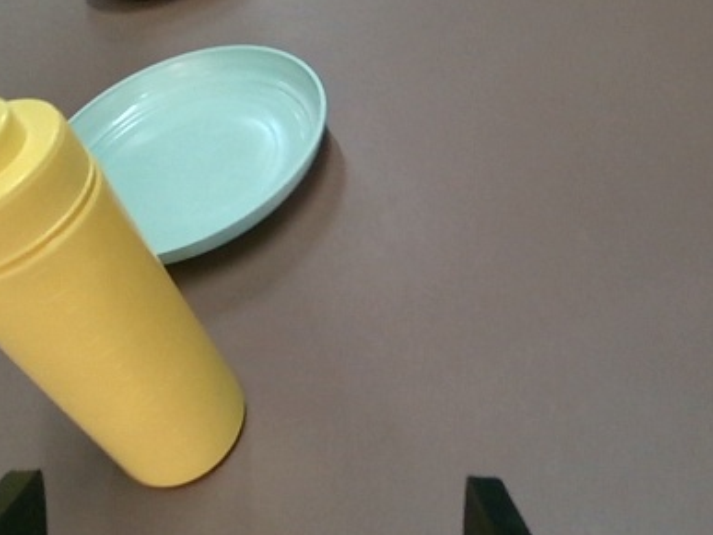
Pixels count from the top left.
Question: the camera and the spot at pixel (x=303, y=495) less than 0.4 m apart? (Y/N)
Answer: Y

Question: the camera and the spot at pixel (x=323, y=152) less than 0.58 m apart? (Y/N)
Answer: Y

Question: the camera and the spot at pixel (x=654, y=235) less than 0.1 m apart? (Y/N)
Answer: N

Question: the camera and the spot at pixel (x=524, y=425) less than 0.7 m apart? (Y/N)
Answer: Y

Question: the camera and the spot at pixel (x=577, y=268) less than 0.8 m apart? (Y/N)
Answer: Y

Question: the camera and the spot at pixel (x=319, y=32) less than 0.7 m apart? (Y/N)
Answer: Y

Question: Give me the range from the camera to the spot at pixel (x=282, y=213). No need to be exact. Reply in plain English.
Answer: From where the picture was taken, the spot at pixel (x=282, y=213) is about 0.41 m away.

